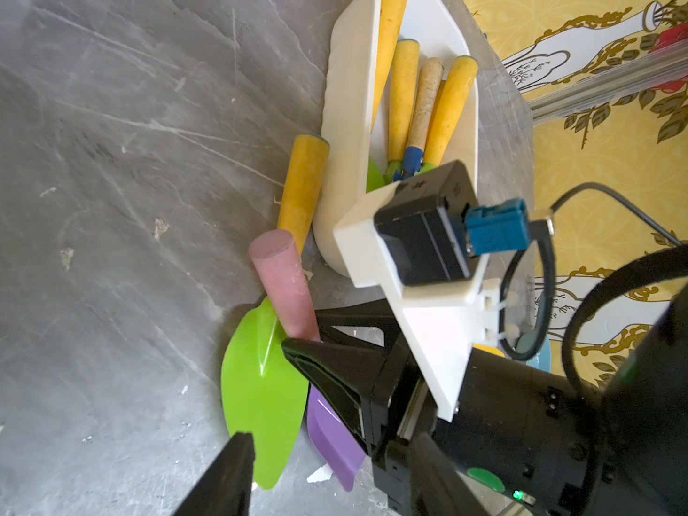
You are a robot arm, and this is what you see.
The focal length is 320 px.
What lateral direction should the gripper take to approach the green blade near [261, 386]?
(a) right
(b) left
(b)
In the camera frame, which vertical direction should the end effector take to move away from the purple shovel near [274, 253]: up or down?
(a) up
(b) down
(b)
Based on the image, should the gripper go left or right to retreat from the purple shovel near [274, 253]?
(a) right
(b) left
(a)
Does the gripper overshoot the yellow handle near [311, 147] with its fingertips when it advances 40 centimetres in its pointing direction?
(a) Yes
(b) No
(a)
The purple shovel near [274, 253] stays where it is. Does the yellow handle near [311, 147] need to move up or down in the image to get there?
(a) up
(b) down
(b)
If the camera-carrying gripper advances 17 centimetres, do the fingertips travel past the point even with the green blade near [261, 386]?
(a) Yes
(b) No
(a)
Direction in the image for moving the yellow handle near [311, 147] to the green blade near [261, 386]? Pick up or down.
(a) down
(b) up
(a)
